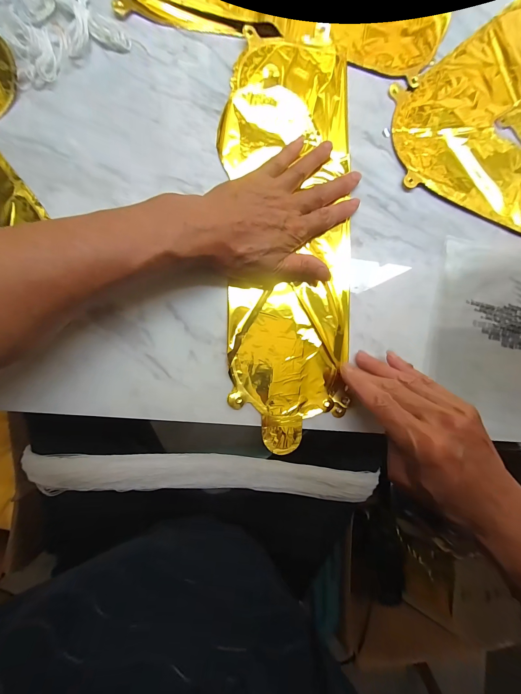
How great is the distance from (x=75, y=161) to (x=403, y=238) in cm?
33.9

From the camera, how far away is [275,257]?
0.852 feet

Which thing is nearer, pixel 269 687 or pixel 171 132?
pixel 269 687

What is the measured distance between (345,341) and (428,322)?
0.319 feet

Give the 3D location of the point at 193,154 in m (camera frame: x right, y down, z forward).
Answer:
(-0.068, -0.195, 0.285)

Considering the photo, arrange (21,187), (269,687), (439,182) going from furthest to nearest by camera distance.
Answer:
(439,182) > (21,187) > (269,687)

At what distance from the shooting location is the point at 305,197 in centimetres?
27.7

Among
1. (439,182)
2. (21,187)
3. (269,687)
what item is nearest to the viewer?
(269,687)

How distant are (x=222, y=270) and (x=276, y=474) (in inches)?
14.15

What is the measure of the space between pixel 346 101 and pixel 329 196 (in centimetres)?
11.5

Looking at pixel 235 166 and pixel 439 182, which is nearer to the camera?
pixel 235 166

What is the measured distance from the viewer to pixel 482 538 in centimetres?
21.2

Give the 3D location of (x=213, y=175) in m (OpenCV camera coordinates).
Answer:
(-0.048, -0.175, 0.287)

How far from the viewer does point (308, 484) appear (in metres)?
0.47

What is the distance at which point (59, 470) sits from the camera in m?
0.39

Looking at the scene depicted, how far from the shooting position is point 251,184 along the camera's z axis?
10.44 inches

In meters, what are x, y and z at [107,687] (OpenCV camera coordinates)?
(-0.089, 0.200, 0.165)

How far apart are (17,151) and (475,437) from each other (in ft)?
1.49

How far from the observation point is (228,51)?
11.47 inches

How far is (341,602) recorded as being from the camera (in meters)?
0.57

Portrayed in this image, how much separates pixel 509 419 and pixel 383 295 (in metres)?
0.21

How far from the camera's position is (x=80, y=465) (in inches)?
15.52

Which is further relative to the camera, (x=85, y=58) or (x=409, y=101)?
(x=409, y=101)
